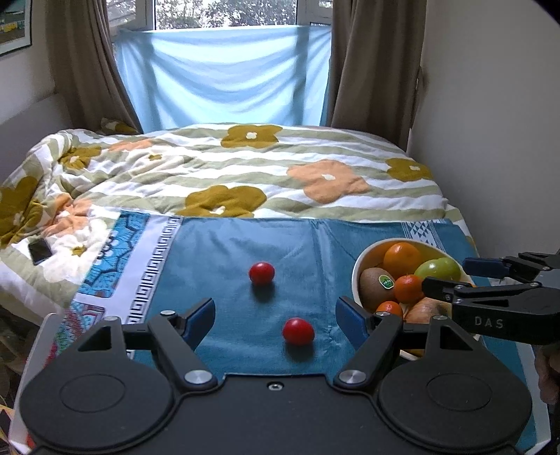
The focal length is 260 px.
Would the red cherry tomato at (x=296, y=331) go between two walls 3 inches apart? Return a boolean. True
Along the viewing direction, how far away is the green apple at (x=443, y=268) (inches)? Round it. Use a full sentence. Looking through the camera, the green apple at (x=443, y=268) is about 11 inches away.
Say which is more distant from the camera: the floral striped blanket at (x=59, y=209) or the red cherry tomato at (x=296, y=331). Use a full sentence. Of the floral striped blanket at (x=59, y=209) and the red cherry tomato at (x=296, y=331), the one with the larger depth is the floral striped blanket.
